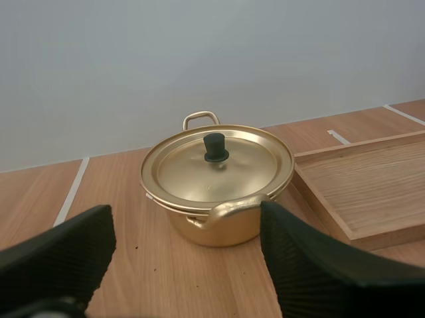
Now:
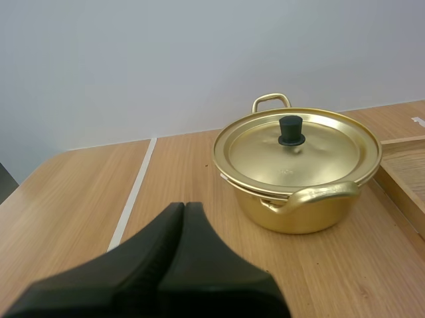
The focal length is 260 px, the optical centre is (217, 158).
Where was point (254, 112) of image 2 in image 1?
[184, 129]
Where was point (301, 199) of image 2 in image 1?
[219, 213]
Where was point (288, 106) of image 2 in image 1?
[216, 123]
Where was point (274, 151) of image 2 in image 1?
[201, 168]
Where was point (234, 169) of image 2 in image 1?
[161, 188]
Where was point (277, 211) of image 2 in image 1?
[201, 226]
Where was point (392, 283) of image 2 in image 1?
hidden
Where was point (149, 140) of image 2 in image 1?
[80, 160]
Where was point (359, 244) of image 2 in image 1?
hidden
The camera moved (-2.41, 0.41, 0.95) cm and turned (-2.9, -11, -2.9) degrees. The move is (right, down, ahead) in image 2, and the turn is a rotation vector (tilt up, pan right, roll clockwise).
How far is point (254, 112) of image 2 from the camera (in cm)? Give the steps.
Match in image 1: (184, 129)
Lens distortion: small
Corrected for the turn = (184, 129) rotated by (2.9, 11, 2.9) degrees = (236, 115)
Parallax in x = 236 - 254 = -18 px
Pixels from centre = 236 - 217 = 19 px
Depth = (focal length * move right - pixels from centre * move ahead) / parallax = (260 * (-2.41) - 19 * 0.95) / (-18) = (-626.6 - 18.05) / (-18) = -644.65 / (-18) = 35.8 cm
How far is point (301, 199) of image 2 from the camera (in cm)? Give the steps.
Match in image 1: (219, 213)
Lens distortion: small
Corrected for the turn = (219, 213) rotated by (2.9, 11, 2.9) degrees = (267, 202)
Parallax in x = 267 - 301 = -34 px
Pixels from centre = 267 - 217 = 50 px
Depth = (focal length * move right - pixels from centre * move ahead) / parallax = (260 * (-2.41) - 50 * 0.95) / (-34) = (-626.6 - 47.5) / (-34) = -674.1 / (-34) = 19.8 cm
